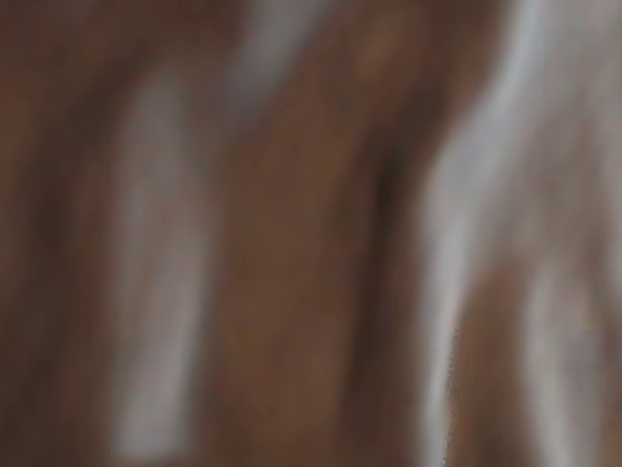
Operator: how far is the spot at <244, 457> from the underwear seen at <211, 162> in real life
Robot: 0.039 m
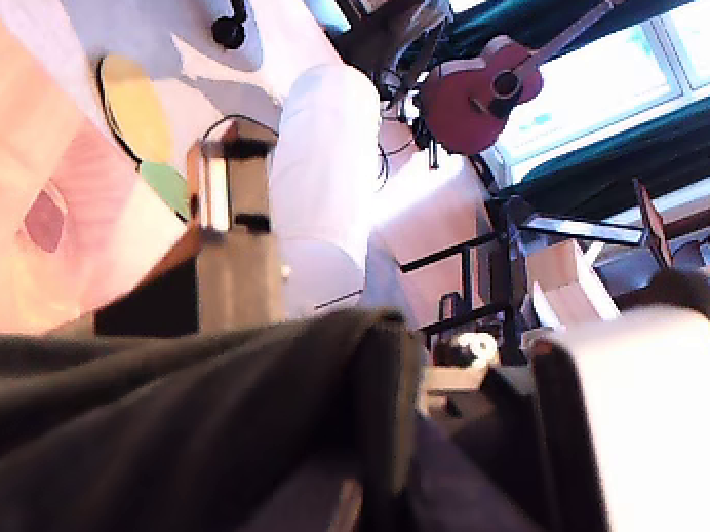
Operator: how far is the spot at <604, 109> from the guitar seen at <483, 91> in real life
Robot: 1.120 m
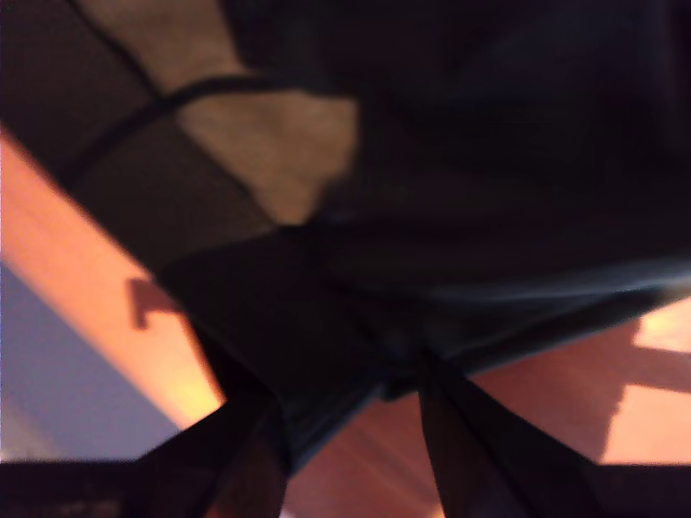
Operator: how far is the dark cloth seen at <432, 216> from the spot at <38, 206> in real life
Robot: 0.130 m
